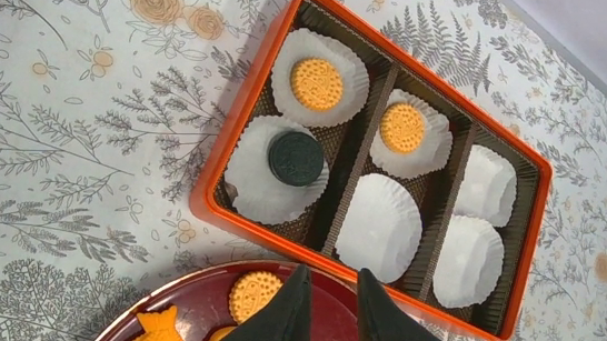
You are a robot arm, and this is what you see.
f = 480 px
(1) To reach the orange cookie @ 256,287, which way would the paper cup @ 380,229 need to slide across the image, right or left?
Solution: left
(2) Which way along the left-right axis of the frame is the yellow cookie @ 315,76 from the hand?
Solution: left
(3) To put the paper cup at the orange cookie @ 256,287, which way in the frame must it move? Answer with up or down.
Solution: down
